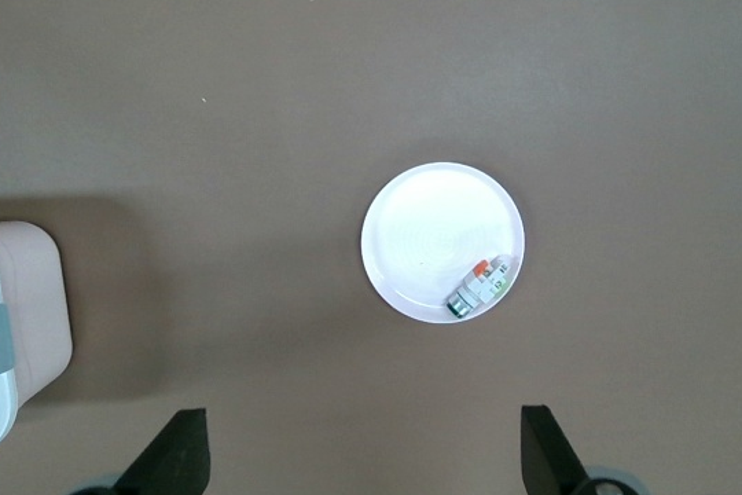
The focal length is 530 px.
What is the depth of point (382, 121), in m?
0.601
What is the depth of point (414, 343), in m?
0.633
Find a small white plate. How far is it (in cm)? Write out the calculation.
Location: (441, 217)
Edge pixels: (362, 242), (524, 242)
Size in pixels = 524 - 362 = 162 px
Physical size: about 18.4 cm
Depth = focal length * physical size / size in pixels = 530 * 18.4 / 162 = 60.2 cm
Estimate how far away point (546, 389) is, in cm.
63.6
